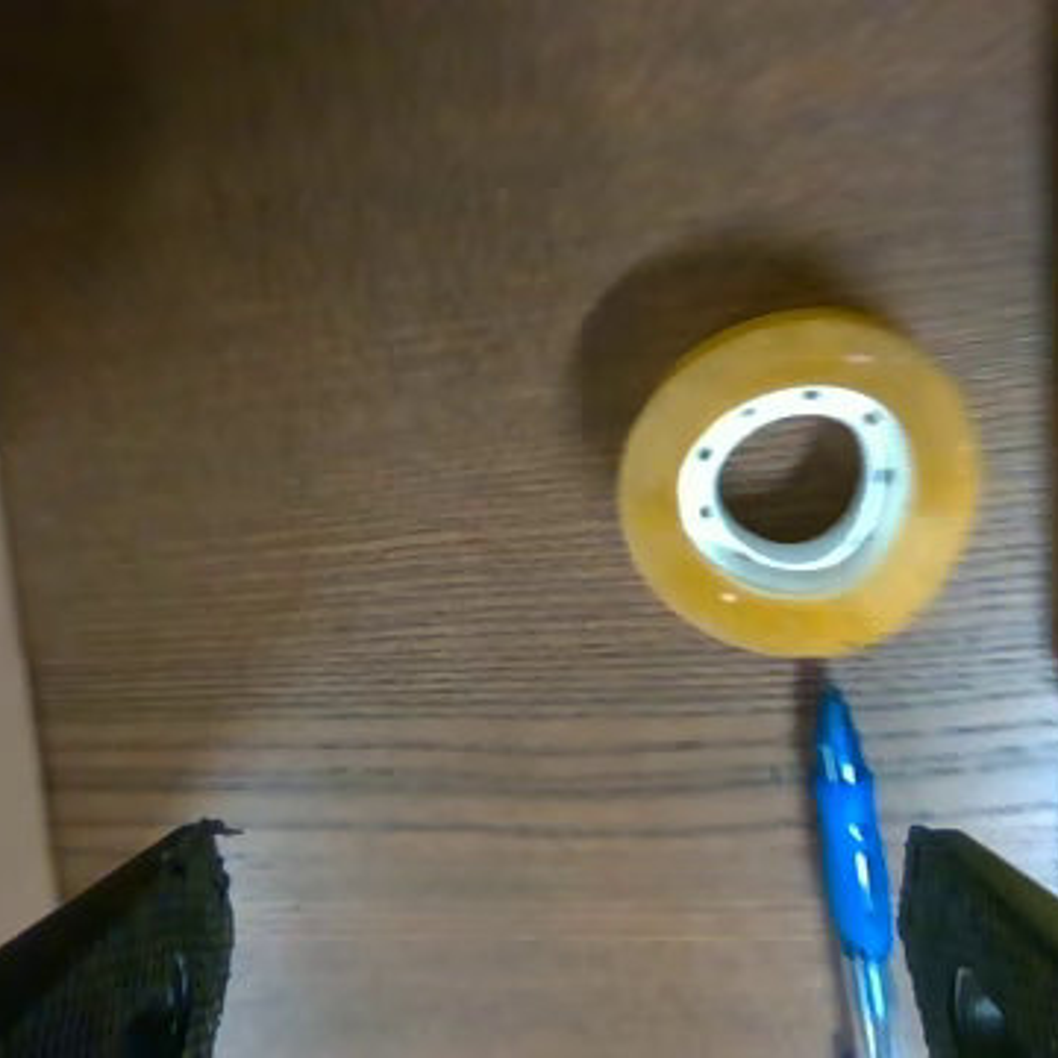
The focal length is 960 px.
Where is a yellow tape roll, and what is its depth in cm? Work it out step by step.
Position in the image: (800, 601)
Edges: (708, 633), (893, 336)
Span in the image = sqrt((893 - 708)**2 + (633 - 336)**2) = 350 px
Physical span ~ 5.5 cm
Distance = focal length * physical span / span in the image = 960 * 5.5 / 350 = 15.1 cm
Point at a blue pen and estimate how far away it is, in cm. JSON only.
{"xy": [839, 774], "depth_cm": 17.7}
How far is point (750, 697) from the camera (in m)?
0.184
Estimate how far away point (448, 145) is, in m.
0.161
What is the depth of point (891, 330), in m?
0.158
